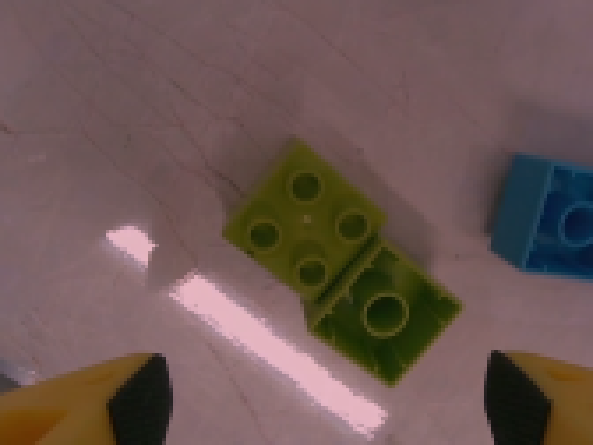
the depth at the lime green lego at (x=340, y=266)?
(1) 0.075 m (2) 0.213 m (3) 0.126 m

3

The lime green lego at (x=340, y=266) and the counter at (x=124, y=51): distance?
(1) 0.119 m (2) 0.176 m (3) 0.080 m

3

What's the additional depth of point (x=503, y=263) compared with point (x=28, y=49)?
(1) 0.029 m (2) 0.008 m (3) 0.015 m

1

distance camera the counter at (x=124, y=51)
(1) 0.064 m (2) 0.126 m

2

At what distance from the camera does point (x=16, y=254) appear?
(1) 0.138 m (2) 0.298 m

1

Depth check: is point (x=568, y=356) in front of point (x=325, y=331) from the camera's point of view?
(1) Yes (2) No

2

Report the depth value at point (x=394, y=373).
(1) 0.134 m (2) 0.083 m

1

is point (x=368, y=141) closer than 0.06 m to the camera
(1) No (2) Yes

1

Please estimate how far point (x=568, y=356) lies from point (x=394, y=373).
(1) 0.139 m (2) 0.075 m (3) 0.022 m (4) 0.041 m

2

